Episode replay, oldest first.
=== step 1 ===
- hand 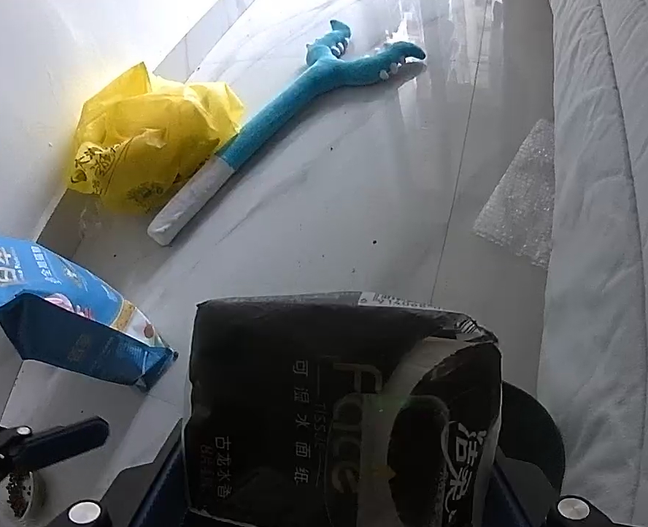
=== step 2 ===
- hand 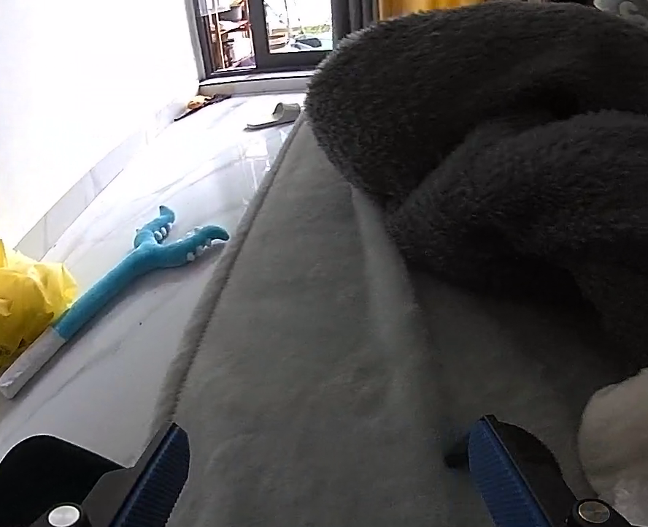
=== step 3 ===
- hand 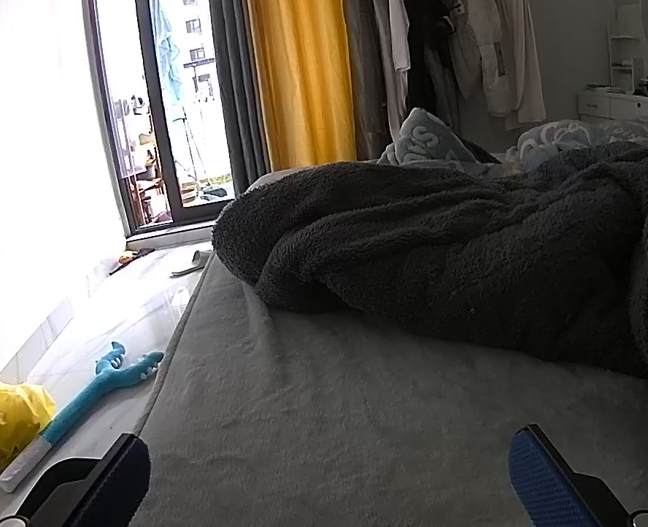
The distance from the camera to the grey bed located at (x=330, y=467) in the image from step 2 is 16.1 cm.
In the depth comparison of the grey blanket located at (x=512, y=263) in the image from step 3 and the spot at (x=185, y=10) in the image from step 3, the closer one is the grey blanket located at (x=512, y=263) in the image from step 3.
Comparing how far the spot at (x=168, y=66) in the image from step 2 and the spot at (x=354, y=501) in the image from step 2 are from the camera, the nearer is the spot at (x=354, y=501) in the image from step 2.
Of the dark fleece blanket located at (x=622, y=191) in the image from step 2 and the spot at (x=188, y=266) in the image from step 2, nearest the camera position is the dark fleece blanket located at (x=622, y=191) in the image from step 2.
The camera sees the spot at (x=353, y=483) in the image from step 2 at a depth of 15.4 cm.
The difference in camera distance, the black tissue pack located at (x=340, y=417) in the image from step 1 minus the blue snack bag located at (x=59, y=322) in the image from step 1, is -36.6 cm.
